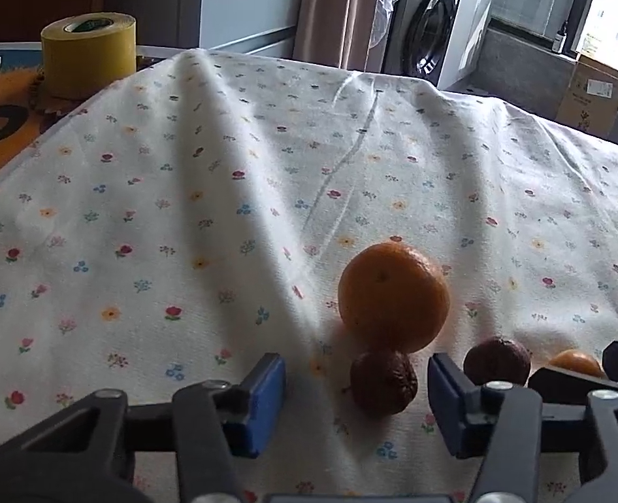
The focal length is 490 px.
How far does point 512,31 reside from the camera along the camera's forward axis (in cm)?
240.3

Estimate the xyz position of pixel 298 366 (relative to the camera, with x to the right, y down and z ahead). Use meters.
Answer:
(-0.004, 0.042, 0.175)

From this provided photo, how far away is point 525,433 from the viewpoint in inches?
3.01

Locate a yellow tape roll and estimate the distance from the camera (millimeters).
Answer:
[88, 53], 317 millimeters

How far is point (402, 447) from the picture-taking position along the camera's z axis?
0.511ft

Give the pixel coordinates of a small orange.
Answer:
(575, 362)

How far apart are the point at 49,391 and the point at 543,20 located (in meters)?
2.869

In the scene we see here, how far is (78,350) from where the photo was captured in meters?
0.167

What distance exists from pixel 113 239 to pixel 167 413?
142 mm

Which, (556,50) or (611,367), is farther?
(556,50)

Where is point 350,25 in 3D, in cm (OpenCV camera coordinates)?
(9.2, -55.5, 110.1)

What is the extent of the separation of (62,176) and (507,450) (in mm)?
251

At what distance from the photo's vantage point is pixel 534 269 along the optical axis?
239 mm

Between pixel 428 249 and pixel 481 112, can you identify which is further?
pixel 481 112

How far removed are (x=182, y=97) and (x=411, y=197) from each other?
179 millimetres

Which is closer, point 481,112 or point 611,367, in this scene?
point 611,367

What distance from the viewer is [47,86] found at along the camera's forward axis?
33.4 centimetres

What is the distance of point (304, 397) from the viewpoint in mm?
166

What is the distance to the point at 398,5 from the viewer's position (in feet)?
4.604
